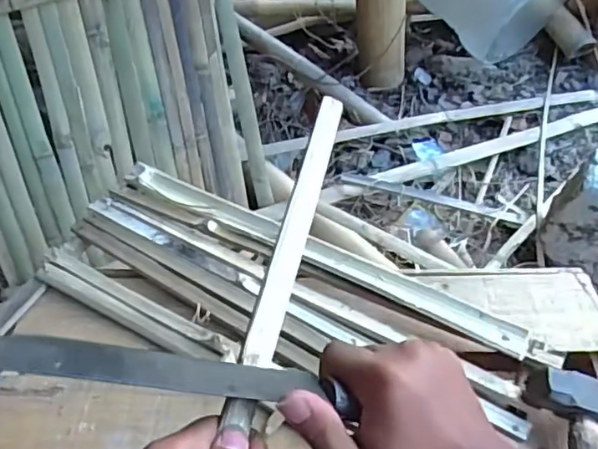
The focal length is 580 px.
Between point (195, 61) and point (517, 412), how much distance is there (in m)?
0.683

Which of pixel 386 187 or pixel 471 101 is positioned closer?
pixel 386 187

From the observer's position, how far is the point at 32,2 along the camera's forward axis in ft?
2.737

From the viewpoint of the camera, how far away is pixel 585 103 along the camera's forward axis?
1224 mm

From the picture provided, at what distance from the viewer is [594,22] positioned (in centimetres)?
122.7

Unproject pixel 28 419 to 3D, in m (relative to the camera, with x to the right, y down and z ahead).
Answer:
(-0.251, 0.181, 0.531)

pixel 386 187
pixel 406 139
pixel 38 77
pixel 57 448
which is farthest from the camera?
pixel 406 139

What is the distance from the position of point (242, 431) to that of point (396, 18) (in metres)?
1.018

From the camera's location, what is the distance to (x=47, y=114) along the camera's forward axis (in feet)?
2.933

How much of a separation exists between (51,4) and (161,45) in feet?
0.561

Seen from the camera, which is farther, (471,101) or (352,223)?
(471,101)

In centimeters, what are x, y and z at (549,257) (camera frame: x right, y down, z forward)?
(39.6, 5.1, 95.1)

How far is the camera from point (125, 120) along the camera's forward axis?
921mm

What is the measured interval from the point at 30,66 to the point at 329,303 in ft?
2.015

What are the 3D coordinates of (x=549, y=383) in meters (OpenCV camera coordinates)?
(0.199, 0.126, 0.482)

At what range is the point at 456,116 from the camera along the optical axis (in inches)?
46.22

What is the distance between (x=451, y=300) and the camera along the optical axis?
1.851 feet

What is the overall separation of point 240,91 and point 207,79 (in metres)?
0.059

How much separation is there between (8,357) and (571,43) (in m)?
1.295

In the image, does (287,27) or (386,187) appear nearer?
(386,187)

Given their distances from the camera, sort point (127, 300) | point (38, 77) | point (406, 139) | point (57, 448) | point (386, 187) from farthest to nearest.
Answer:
1. point (406, 139)
2. point (386, 187)
3. point (38, 77)
4. point (127, 300)
5. point (57, 448)

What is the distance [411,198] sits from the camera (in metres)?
1.104

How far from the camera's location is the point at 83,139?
3.002 feet
